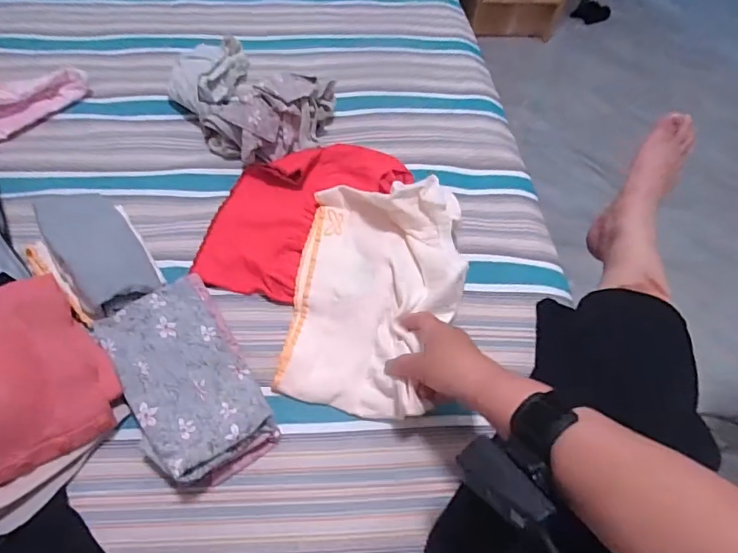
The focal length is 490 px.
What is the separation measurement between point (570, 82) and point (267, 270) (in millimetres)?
1804

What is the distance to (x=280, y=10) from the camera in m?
1.079

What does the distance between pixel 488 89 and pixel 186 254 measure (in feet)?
2.015

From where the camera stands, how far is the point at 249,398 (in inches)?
18.23

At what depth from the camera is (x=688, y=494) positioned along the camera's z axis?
0.928ft

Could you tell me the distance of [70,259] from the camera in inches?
19.64

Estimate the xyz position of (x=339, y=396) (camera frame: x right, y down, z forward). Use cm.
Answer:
(-3.2, 12.8, 51.3)

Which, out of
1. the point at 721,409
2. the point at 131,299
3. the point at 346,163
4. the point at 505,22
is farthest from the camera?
the point at 505,22

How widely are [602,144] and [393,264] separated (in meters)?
1.502

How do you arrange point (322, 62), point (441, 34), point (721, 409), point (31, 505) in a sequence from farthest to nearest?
point (721, 409) > point (441, 34) > point (322, 62) > point (31, 505)

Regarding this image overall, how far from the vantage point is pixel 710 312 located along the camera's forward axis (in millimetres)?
1428

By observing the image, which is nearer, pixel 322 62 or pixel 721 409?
pixel 322 62

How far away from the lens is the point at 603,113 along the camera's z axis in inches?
72.35

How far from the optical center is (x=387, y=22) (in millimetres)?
1090

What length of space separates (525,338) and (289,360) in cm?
28.7

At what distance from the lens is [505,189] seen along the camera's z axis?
0.737 metres

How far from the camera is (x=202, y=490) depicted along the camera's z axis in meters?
0.444

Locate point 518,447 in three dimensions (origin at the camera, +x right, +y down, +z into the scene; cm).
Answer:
(10.8, 12.5, 36.6)

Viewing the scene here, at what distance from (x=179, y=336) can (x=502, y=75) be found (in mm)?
1905

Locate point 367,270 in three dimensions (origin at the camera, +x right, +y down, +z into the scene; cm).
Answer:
(-0.3, -0.7, 57.3)

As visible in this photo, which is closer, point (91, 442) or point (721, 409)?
point (91, 442)

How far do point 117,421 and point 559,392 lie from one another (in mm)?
450
